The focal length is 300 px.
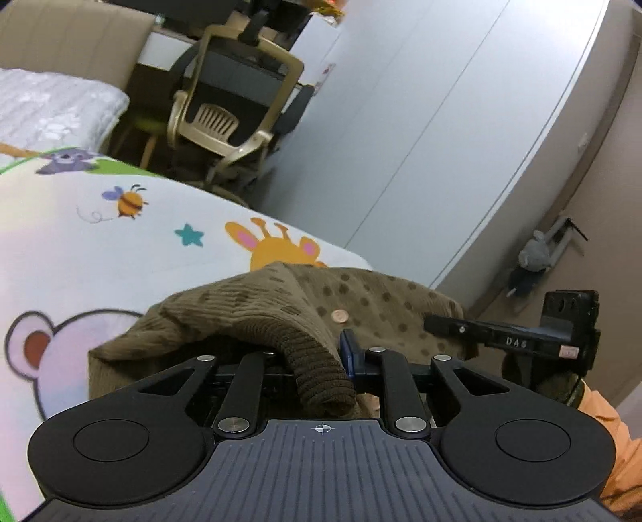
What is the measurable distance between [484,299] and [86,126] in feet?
5.059

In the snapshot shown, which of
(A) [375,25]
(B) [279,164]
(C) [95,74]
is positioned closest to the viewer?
(C) [95,74]

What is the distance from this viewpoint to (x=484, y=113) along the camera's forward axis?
76.0 centimetres

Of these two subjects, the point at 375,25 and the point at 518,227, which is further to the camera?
the point at 375,25

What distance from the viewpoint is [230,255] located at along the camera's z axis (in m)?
0.385

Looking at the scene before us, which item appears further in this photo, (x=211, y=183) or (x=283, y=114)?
(x=211, y=183)

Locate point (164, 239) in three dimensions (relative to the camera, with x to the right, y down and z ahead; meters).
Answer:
(-0.187, -0.032, 0.327)

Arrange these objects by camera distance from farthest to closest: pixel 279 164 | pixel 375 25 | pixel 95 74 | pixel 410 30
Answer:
1. pixel 279 164
2. pixel 375 25
3. pixel 410 30
4. pixel 95 74

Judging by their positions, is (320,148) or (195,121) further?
(320,148)

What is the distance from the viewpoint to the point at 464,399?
67 mm

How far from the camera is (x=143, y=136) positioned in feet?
4.377

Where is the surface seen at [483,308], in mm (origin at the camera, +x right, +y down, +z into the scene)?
(756, 191, 1223)

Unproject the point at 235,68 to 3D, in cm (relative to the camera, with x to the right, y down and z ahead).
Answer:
(-37.8, -89.6, 110.3)

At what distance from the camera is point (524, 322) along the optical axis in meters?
1.078

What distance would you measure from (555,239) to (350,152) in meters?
0.993

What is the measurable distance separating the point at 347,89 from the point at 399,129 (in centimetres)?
43.4

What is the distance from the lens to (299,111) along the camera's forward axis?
1.048m

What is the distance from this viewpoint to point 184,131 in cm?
105.8

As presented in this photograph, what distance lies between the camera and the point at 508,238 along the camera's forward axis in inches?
37.21

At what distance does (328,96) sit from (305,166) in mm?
391

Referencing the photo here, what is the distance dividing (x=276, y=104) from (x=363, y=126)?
14.91 inches

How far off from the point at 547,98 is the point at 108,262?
3.550 feet

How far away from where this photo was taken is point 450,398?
71 mm
